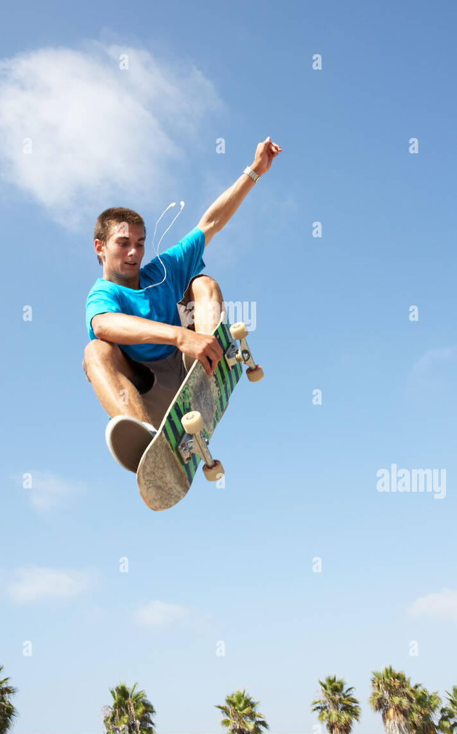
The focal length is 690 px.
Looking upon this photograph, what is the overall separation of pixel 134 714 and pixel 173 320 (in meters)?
25.6

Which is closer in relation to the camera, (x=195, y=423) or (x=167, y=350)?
(x=195, y=423)

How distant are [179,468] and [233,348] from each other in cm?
119

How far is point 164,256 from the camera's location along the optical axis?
21.0 ft

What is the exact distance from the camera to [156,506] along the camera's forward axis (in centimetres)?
517

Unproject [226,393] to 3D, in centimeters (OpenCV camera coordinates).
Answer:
(-2, 23, 615)

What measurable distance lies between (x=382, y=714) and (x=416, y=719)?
4.55 feet

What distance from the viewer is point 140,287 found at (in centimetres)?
619

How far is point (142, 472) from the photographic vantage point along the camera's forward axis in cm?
488

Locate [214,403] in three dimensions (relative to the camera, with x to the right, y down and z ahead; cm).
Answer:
(-12, 31, 589)

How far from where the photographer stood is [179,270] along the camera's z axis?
645cm

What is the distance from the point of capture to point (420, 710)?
27.7 m

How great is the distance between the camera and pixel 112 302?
18.4 feet

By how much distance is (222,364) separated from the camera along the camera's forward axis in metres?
5.84

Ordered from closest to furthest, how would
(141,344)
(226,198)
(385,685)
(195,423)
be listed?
(195,423) < (141,344) < (226,198) < (385,685)

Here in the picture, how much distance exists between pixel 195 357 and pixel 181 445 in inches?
26.4

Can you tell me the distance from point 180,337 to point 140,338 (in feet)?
1.04

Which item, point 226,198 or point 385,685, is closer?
point 226,198

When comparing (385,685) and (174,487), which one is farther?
(385,685)

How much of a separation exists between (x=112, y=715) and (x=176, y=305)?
26056 millimetres

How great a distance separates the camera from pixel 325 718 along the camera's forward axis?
93.0ft

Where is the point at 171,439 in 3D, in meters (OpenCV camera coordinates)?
(-0.42, 0.53, 5.05)

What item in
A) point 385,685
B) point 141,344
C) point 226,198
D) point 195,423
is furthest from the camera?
point 385,685
